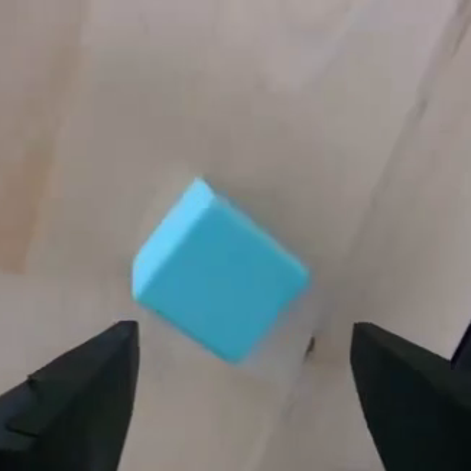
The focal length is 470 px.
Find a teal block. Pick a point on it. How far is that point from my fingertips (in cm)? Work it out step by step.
Where the fingertips would meet: pixel (254, 346), depth ≈ 11.0 cm
Teal block: pixel (218, 276), depth ≈ 10.8 cm
Forward = object depth - fingertip depth = 10.8 - 11.0 = -0.2 cm
Right of the fingertips ≈ -0.8 cm
Down from the fingertips ≈ -1.6 cm
Total distance = sqrt(forward^2 + right^2 + down^2) = sqrt((-0.2)^2 + (-0.8)^2 + (-1.6)^2) = 1.8 cm
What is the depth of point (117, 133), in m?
0.123
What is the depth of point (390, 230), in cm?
14.5
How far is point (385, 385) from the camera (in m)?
0.092
